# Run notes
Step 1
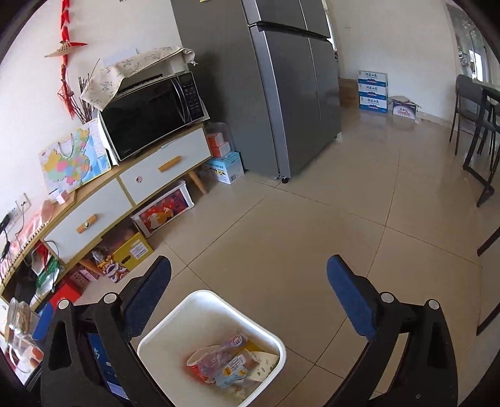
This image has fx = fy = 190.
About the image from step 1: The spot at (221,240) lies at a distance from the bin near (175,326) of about 20 inches.
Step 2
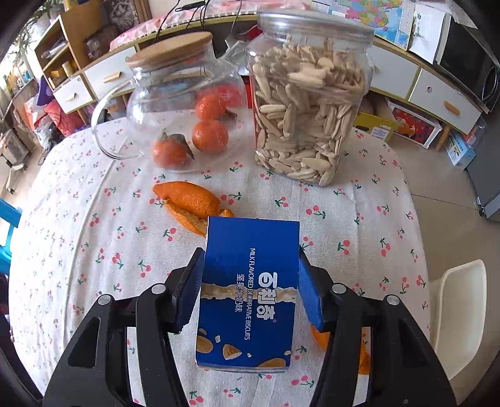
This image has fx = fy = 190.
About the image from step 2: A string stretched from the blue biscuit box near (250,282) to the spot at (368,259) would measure 5 inches.
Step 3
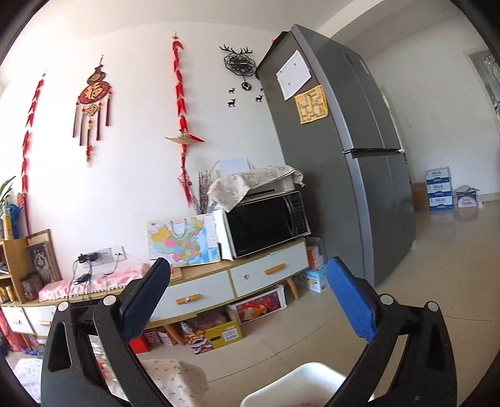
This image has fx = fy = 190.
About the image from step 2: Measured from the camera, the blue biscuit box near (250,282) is 4 inches away.
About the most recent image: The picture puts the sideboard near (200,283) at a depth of 34 inches.
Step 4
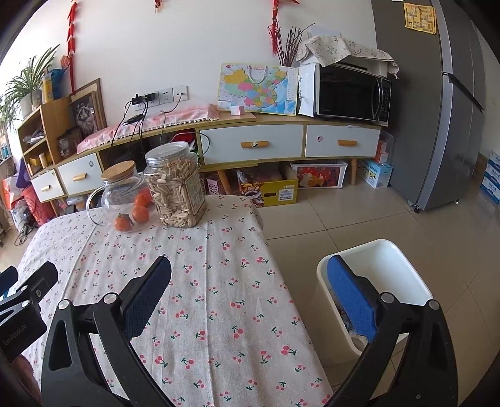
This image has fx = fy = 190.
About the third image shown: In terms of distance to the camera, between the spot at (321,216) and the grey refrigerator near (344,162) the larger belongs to the spot at (321,216).
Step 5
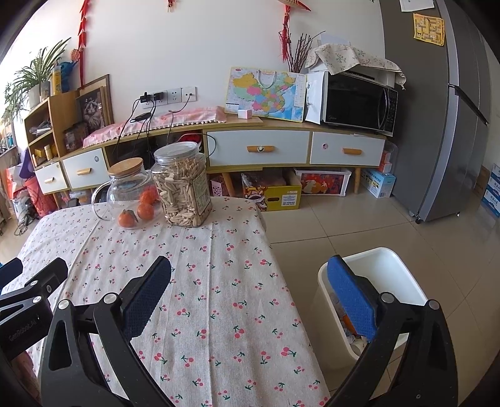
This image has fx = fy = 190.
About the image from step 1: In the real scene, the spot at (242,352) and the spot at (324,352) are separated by 9 inches, point to point.
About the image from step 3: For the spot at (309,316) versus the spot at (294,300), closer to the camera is the spot at (309,316).
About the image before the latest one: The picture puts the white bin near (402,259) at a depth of 12 inches.
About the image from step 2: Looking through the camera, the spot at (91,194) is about 8 inches away.
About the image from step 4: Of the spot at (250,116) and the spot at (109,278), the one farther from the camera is the spot at (250,116).
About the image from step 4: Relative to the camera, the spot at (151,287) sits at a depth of 3 inches.
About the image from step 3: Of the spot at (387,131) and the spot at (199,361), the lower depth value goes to the spot at (199,361).
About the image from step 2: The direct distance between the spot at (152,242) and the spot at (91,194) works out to 5 inches.
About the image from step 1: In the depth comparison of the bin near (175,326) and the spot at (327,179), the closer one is the bin near (175,326).
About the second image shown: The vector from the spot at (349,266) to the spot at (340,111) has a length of 5 inches.
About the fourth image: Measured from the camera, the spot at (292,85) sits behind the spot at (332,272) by 30 inches.
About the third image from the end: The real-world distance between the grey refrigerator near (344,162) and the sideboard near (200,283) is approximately 38 inches.
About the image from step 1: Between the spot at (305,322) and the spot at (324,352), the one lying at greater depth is the spot at (305,322).
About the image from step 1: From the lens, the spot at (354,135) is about 54 inches away.
